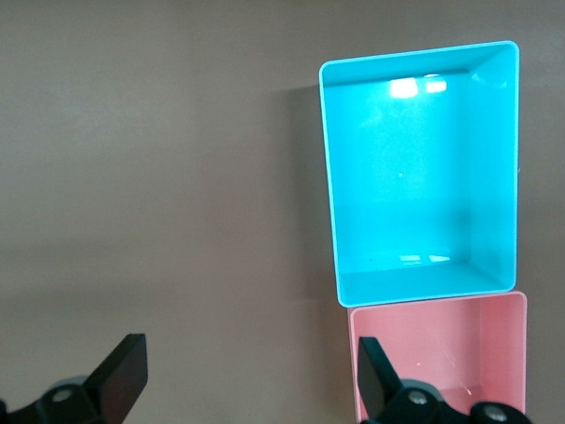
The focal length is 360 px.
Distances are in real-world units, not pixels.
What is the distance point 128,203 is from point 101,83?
18.7 centimetres

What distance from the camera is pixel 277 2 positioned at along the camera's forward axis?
51.9 cm

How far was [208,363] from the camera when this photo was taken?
0.620m

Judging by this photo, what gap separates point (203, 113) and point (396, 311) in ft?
1.463

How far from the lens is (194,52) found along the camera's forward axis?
0.532 meters

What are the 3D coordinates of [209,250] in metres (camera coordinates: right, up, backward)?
(-0.118, -0.062, -0.585)

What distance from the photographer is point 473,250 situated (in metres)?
0.574

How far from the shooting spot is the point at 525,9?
518 millimetres

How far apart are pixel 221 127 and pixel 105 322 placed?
1.268 ft

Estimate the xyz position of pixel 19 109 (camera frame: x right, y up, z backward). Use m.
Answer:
(-0.407, 0.158, -0.549)

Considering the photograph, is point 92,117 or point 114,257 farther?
point 114,257

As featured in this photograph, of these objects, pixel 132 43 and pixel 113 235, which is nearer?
pixel 132 43

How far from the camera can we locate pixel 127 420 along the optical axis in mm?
642

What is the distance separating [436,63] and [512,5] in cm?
16.0

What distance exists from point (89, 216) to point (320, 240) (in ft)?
1.230

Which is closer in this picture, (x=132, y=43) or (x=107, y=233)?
(x=132, y=43)

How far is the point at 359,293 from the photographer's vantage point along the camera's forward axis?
0.524m

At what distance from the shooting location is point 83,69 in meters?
0.537

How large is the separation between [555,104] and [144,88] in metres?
0.620

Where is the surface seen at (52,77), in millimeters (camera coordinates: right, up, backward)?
(-350, 204, -540)

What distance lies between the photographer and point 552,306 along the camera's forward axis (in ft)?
1.955
